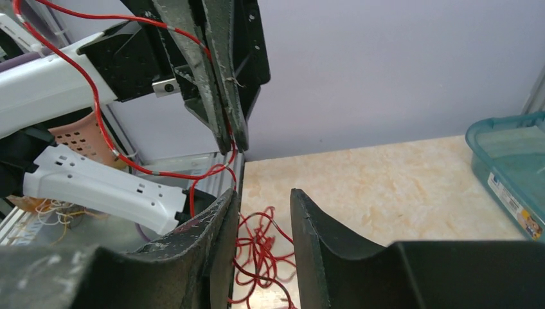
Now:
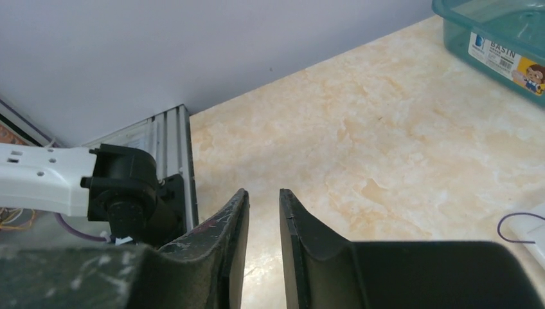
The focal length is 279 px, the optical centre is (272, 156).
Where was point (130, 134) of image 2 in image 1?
[194, 162]
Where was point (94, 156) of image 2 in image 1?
[184, 196]
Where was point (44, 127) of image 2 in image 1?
[133, 140]
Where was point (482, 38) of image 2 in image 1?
[498, 180]
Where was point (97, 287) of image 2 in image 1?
on the gripper
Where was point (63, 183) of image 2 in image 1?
[164, 213]
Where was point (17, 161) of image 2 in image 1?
[141, 192]
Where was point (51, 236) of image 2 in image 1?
[120, 231]
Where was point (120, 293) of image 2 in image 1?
on the gripper
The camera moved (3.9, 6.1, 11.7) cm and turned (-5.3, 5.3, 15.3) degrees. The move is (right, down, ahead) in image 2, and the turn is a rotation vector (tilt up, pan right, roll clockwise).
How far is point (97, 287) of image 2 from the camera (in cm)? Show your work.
Match in image 1: it moves with the camera, so can't triangulate
Depth by eye ≈ 3.0 cm
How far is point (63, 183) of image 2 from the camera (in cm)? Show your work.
Match in image 1: (164, 213)
Lens distortion: small
Without the rotation = (164, 213) rotated by (5.3, -5.3, -15.3) degrees = (152, 219)
Disparity in x = 152 - 63 = 89 px
Pixels from centre = 152 - 272 = -120 px
Depth = (focal length * move right - pixels from centre * move ahead) / disparity = (279 * 3.9 - (-120) * 11.7) / 89 = (1088.1 - (-1404)) / 89 = 2492.1 / 89 = 28.0 cm
